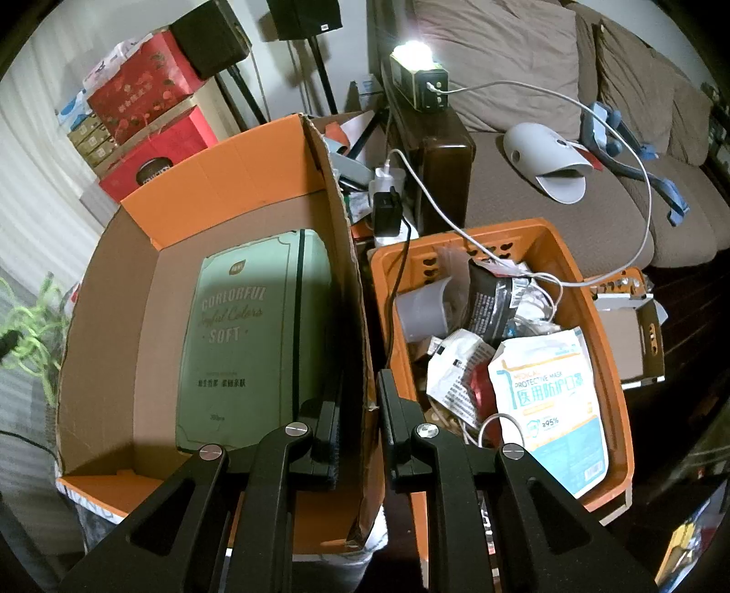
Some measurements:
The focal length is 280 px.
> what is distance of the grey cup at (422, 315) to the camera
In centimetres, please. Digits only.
28.2
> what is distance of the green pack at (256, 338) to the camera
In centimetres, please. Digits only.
12.3
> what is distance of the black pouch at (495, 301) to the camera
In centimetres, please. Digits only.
24.3
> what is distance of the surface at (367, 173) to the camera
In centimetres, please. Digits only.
54.0
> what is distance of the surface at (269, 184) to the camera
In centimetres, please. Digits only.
26.6
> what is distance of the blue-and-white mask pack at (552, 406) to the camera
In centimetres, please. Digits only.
19.9
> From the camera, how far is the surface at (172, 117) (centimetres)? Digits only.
46.3
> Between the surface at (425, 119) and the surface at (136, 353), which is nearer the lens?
surface at (136, 353)
